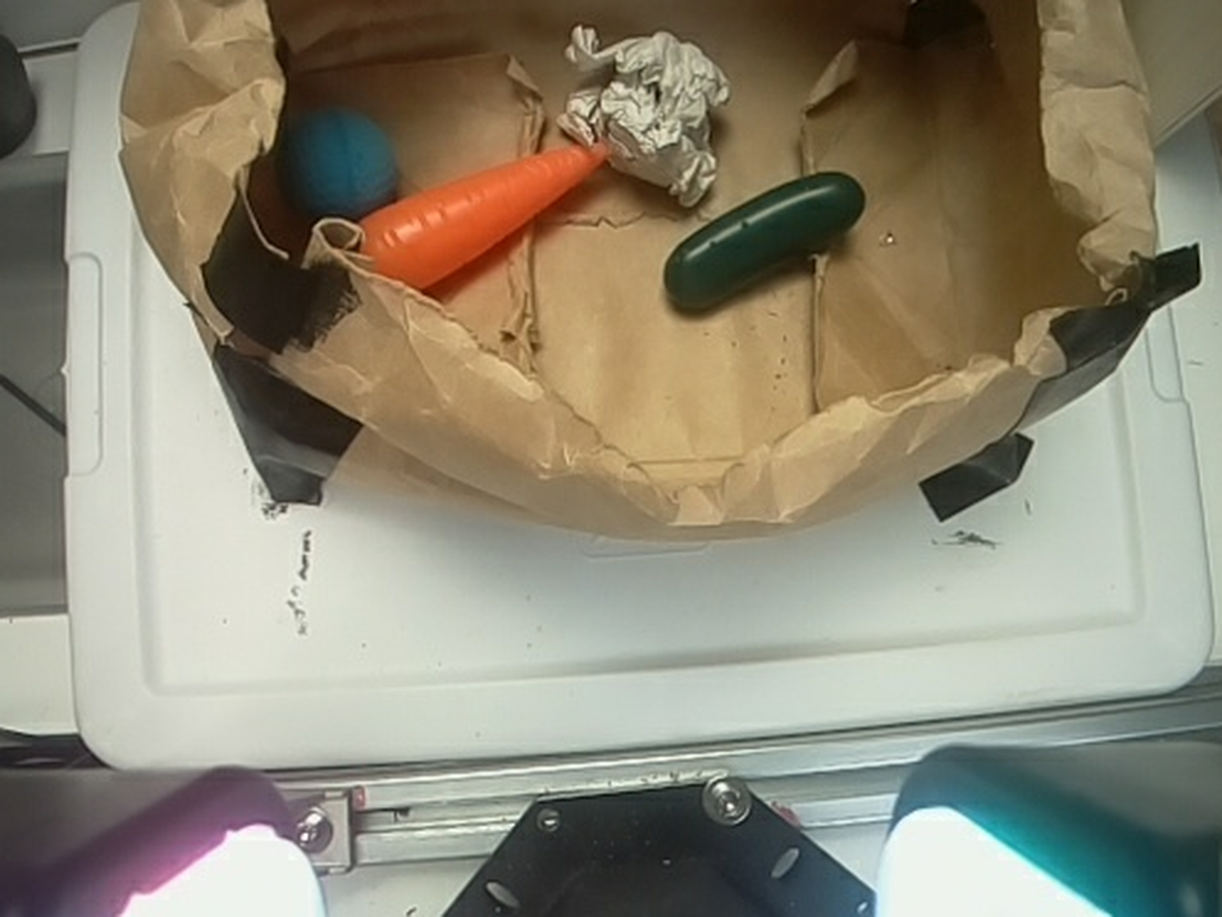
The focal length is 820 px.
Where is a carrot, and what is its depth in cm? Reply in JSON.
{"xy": [476, 215], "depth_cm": 27.7}
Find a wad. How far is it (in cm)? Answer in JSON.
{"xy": [651, 107], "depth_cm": 26.3}
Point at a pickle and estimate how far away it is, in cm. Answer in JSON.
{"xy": [764, 240], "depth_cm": 26.9}
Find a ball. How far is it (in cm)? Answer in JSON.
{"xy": [338, 161], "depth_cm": 27.4}
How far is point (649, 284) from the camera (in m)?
0.29
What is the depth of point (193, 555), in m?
0.30
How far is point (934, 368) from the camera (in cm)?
27.6
